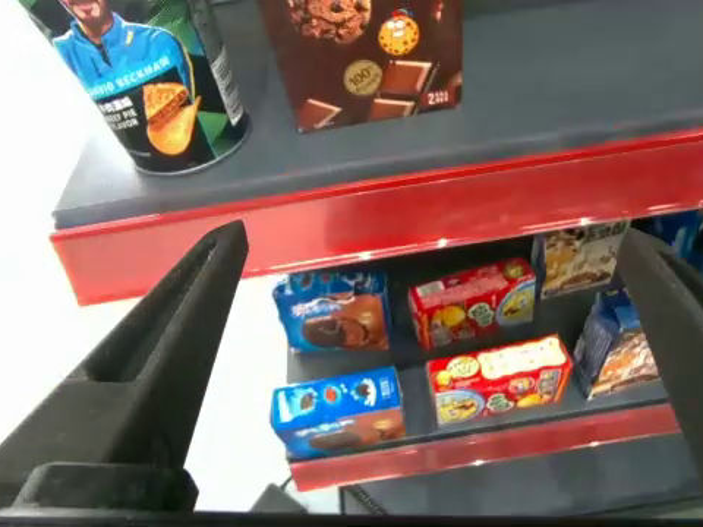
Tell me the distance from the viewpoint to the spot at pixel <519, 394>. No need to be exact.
520mm
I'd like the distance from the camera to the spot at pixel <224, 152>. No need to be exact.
263mm
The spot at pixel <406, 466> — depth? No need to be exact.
565mm
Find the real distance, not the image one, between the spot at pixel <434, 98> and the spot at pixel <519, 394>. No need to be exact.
386mm
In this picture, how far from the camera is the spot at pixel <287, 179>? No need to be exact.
247mm
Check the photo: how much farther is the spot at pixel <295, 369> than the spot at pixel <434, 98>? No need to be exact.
384mm
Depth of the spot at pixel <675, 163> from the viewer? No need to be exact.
224mm
